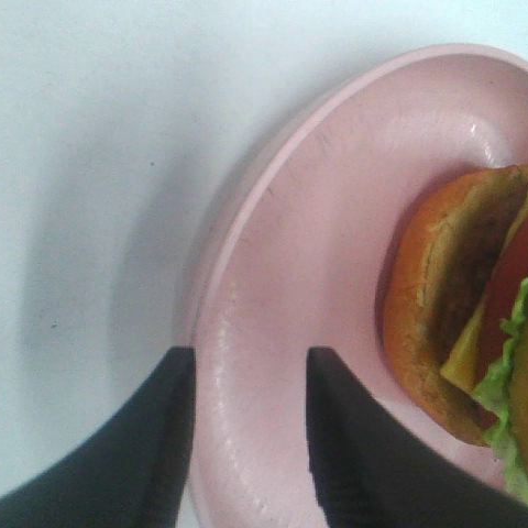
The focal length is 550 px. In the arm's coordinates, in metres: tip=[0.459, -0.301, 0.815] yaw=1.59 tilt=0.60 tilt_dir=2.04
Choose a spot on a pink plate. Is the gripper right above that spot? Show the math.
Pink plate: pixel (319, 253)
Going straight down, the gripper lands at: (156, 328)
Offset right in the picture ≈ 0.055 m
Offset up in the picture ≈ 0.021 m
Picture right, in the arm's axes = (cos(yaw), sin(yaw)) = (cos(1.59), sin(1.59)) = (-0.019, 1.000)
Picture up, in the arm's axes = (-sin(yaw), cos(yaw)) = (-1.000, -0.019)
Move = offset right × picture right + offset up × picture up = 0.055 × (-0.019, 1.000) + 0.021 × (-1.000, -0.019) = (-0.022, 0.055) m
Target = tip + move = (0.459, -0.301) + (-0.022, 0.055) = (0.437, -0.246) m
Length of the move = √((-0.022)² + 0.055²) = 0.059 m
Lined up (within 0.02 m)? 0.059 ≥ 0.02, so no
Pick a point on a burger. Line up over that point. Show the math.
Burger: pixel (510, 353)
Going straight down, the gripper lands at: (156, 328)
Offset right in the picture ≈ 0.077 m
Offset up in the picture ≈ -0.001 m
Picture right, in the arm's axes = (cos(yaw), sin(yaw)) = (cos(1.59), sin(1.59)) = (-0.019, 1.000)
Picture up, in the arm's axes = (-sin(yaw), cos(yaw)) = (-1.000, -0.019)
Move = offset right × picture right + offset up × picture up = 0.077 × (-0.019, 1.000) + (-0.001) × (-1.000, -0.019) = (0.000, 0.077) m
Target = tip + move = (0.459, -0.301) + (0.000, 0.077) = (0.459, -0.224) m
Length of the move = √(0.000² + 0.077²) = 0.077 m
Lined up already (within 0.02 m)? 0.077 ≥ 0.02, so no
